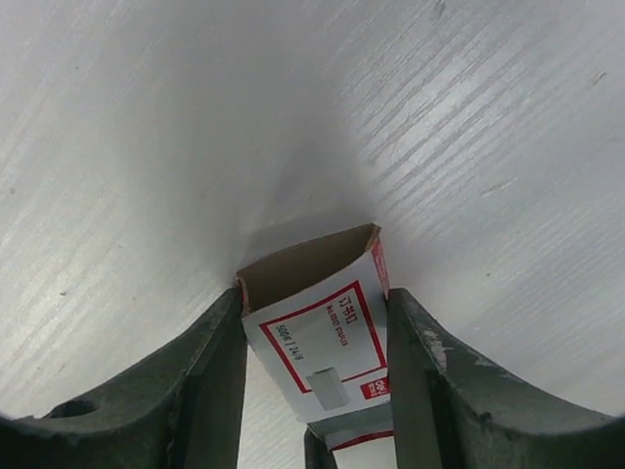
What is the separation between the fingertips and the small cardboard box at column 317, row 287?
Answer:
I estimate 0.7 in.
